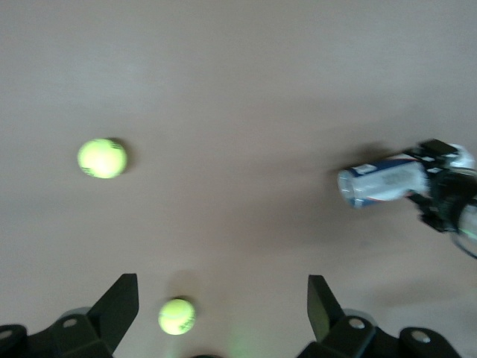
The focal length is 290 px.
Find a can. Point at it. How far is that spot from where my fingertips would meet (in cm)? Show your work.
Where the fingertips would meet: at (222, 291), depth ≈ 16.4 cm
Can: at (388, 179), depth ≈ 50.4 cm
Ahead = object depth − fingertip depth = 50.4 − 16.4 = 34.0 cm
Right of the fingertips ≈ 27.0 cm
Down from the fingertips ≈ -6.7 cm
Total distance = √(ahead² + right² + down²) = √(34.0² + 27.0² + (-6.7)²) = 43.9 cm
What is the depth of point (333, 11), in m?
0.476
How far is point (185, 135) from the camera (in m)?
0.521
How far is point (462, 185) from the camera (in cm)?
38.6
